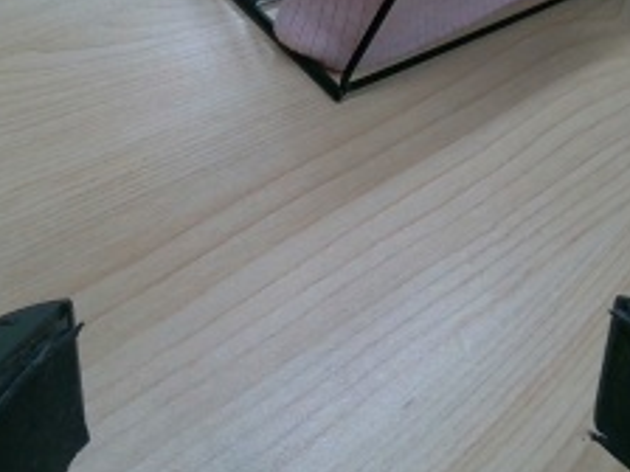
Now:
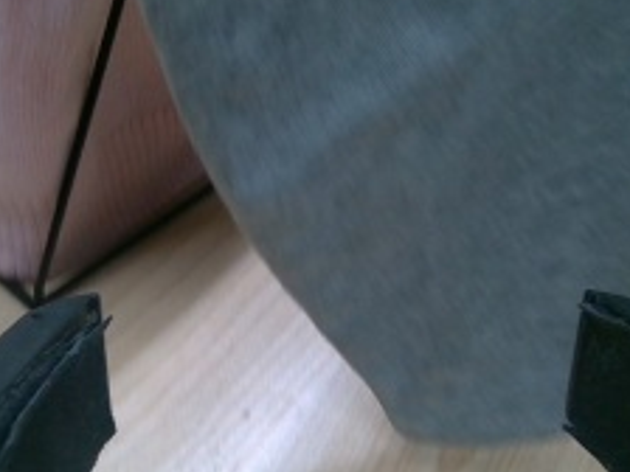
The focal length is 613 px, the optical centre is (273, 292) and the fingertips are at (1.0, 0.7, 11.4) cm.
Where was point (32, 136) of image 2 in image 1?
out of view
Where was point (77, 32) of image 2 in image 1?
out of view
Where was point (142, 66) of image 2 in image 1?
out of view
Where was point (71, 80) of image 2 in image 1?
out of view
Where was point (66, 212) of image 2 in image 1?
out of view
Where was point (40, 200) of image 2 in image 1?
out of view
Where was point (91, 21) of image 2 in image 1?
out of view
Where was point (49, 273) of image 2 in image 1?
[360, 63]
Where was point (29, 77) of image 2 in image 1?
out of view
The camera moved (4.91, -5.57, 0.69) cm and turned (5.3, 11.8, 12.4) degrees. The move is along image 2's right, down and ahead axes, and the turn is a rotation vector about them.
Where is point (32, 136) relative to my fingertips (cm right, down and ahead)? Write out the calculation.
In image 1: out of view, so can't triangulate
Estimated depth ≈ 18.1 cm
Right of the camera = (x - centre x) * depth / focal length = (32 - 273) * 18.1 / 613 = -7.1 cm
Down from the camera = (y - centre y) * depth / focal length = (136 - 292) * 18.1 / 613 = -4.6 cm
From the fingertips = (right, down, depth) - fingertips = (-7.1, -4.6, 18.1) - (1.0, 0.7, 11.4) = (-8.1, -5.3, 6.7) cm
Between the fingers? no
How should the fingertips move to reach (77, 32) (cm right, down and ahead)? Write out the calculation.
In image 1: out of view, so can't triangulate
Estimated depth ≈ 16.3 cm
Right of the camera = (x - centre x) * depth / focal length = (77 - 273) * 16.3 / 613 = -5.2 cm
Down from the camera = (y - centre y) * depth / focal length = (32 - 292) * 16.3 / 613 = -6.9 cm
From the fingertips = (right, down, depth) - fingertips = (-5.2, -6.9, 16.3) - (1.0, 0.7, 11.4) = (-6.2, -7.6, 4.9) cm
Between the fingers? no
